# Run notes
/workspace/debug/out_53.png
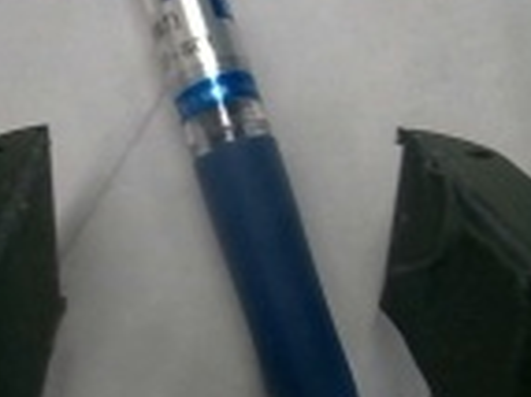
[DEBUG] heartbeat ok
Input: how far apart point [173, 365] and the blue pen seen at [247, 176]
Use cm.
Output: 2.8
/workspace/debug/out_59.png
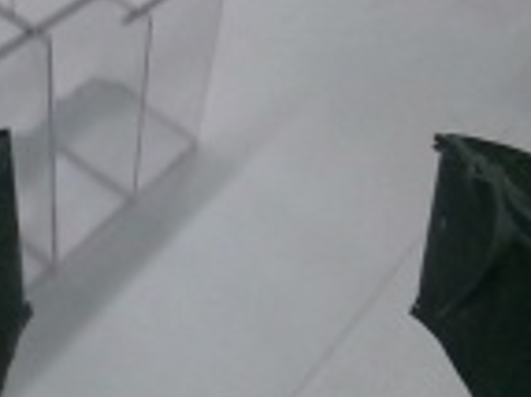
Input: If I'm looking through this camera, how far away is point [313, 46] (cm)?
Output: 37.3
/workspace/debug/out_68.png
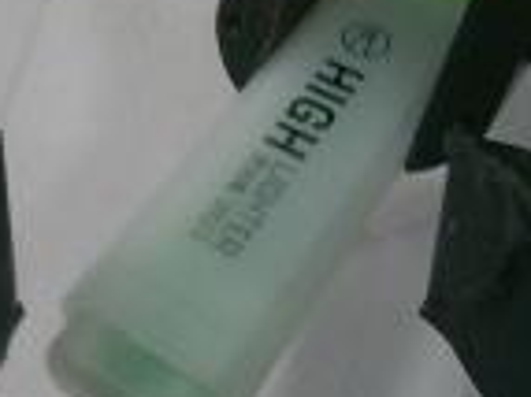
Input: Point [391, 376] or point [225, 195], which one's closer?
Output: point [225, 195]
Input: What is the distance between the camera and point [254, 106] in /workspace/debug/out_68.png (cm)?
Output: 11.2
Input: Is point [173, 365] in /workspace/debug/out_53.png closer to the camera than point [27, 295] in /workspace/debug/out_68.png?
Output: yep
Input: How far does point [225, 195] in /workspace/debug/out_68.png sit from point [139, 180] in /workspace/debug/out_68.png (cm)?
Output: 8.1
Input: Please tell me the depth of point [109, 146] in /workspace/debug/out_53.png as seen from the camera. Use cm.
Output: 11.6
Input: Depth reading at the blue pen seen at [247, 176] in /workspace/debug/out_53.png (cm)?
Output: 10.7
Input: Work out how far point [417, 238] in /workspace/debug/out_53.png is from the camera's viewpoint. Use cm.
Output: 9.8
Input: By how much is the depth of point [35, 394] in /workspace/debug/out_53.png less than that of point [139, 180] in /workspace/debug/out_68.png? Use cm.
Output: 9.4
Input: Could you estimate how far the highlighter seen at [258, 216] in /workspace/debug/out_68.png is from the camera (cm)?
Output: 10.2
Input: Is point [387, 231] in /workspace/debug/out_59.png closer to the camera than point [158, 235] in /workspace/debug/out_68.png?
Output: nope
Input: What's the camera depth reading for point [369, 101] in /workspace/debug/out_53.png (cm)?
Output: 12.2
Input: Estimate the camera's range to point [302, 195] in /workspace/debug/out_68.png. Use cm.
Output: 10.5
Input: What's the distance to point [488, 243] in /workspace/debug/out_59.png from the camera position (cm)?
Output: 10.0
